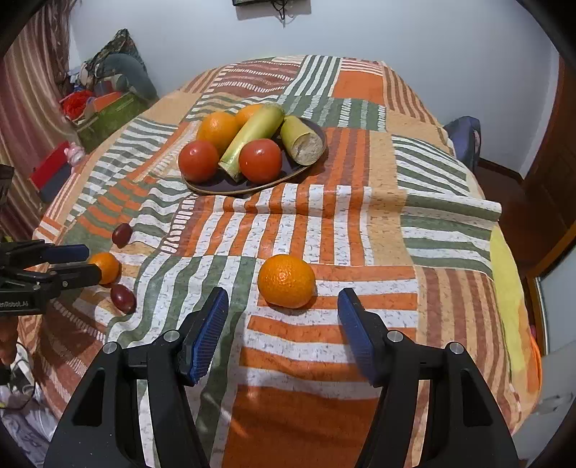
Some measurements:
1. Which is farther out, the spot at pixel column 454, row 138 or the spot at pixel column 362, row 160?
the spot at pixel column 454, row 138
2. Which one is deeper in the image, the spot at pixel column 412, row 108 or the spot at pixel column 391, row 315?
the spot at pixel column 412, row 108
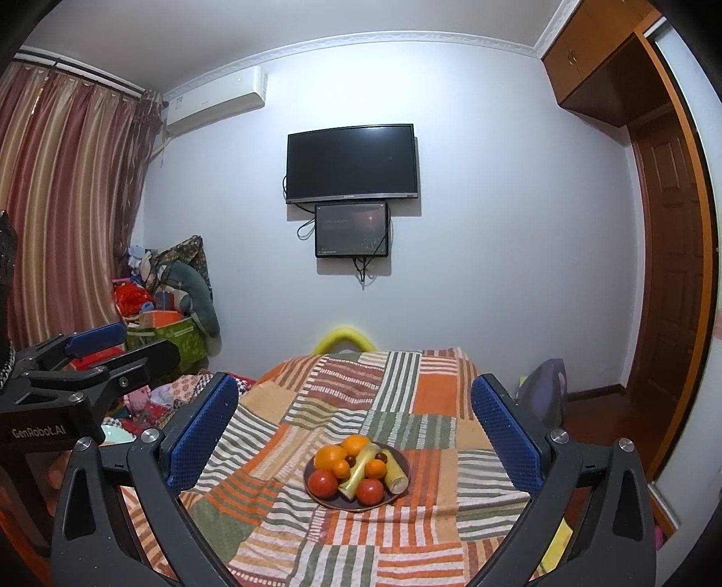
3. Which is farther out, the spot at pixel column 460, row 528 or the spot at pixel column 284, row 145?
the spot at pixel column 284, row 145
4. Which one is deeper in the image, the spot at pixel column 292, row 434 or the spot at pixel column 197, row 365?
the spot at pixel column 197, row 365
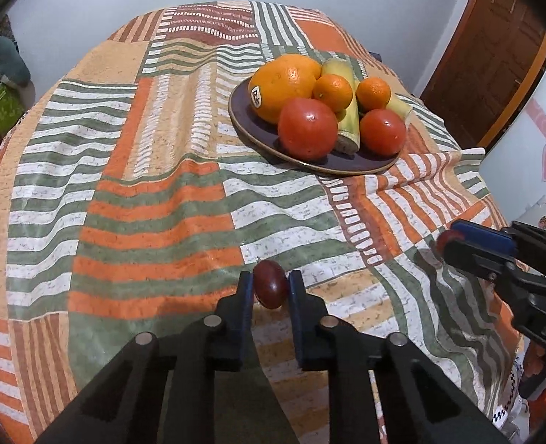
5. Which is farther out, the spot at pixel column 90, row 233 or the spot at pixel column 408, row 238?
the spot at pixel column 408, row 238
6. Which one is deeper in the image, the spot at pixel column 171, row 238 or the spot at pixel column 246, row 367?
the spot at pixel column 171, row 238
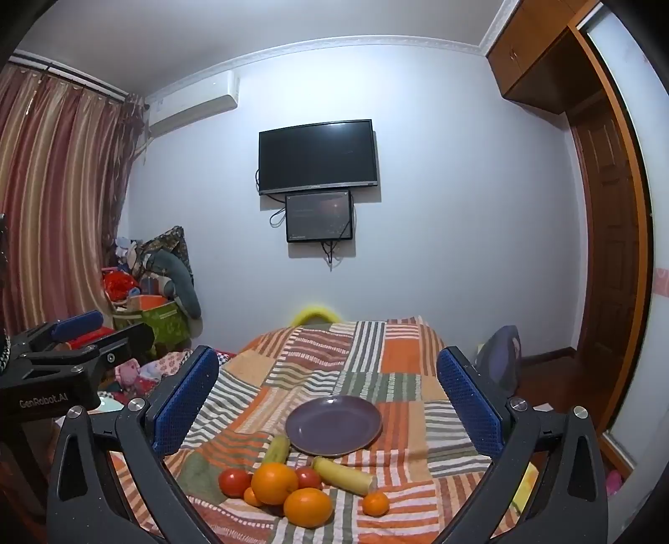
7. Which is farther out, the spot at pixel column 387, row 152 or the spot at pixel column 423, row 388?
the spot at pixel column 387, row 152
